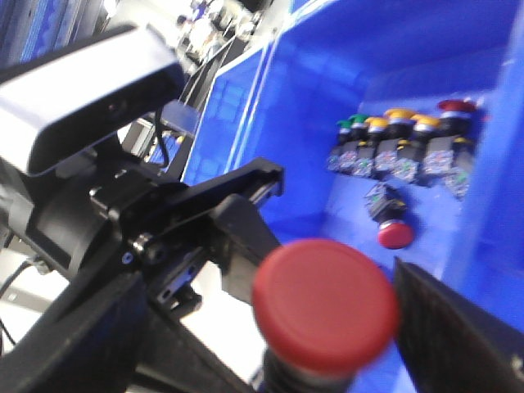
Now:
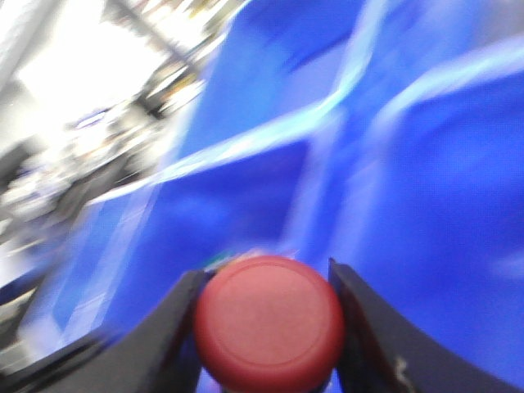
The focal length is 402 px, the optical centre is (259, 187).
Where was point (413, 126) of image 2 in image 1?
out of view
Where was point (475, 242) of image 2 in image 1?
out of view
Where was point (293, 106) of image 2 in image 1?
out of view
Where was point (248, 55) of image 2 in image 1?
out of view
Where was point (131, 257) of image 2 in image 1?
[262, 119]
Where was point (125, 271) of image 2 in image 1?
[257, 134]
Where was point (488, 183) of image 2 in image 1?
out of view
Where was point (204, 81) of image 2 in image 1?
out of view
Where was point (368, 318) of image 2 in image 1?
on the gripper
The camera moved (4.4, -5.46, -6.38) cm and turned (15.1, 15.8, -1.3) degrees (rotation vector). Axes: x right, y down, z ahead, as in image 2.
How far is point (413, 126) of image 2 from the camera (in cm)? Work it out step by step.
In image 1: out of view, so can't triangulate
Estimated depth ~ 26.7 cm
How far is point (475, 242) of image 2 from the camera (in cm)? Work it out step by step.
In image 1: out of view, so can't triangulate
Estimated depth ~ 30.6 cm
